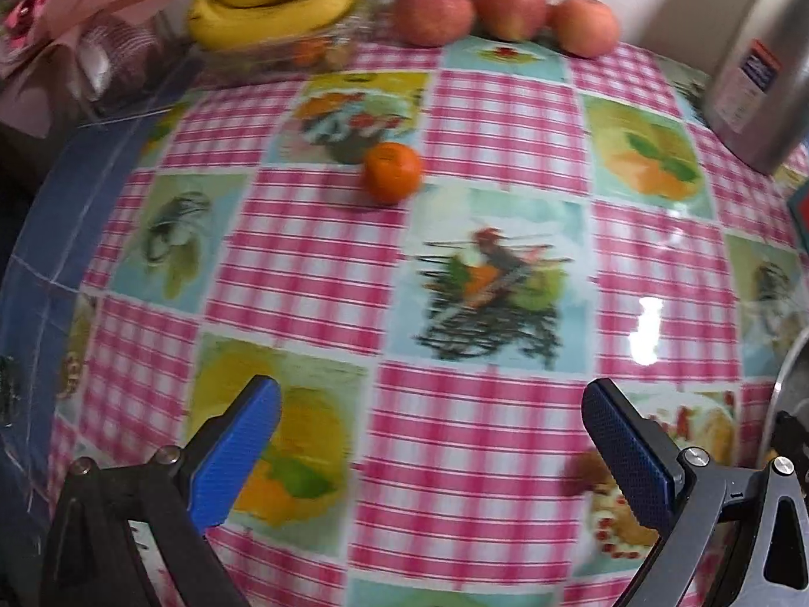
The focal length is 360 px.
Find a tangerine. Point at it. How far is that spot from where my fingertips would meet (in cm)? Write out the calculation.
Where the fingertips would meet: at (427, 365), depth: about 13.1 cm
Tangerine: at (391, 164), depth: about 20.8 cm
Forward = object depth - fingertip depth = 20.8 - 13.1 = 7.7 cm
Right of the fingertips: about -2.2 cm
Down from the fingertips: about -9.9 cm
Distance = sqrt(forward^2 + right^2 + down^2) = sqrt(7.7^2 + (-2.2)^2 + (-9.9)^2) = 12.7 cm
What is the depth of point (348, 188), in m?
0.240
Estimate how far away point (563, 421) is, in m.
0.177
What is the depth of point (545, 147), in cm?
24.7
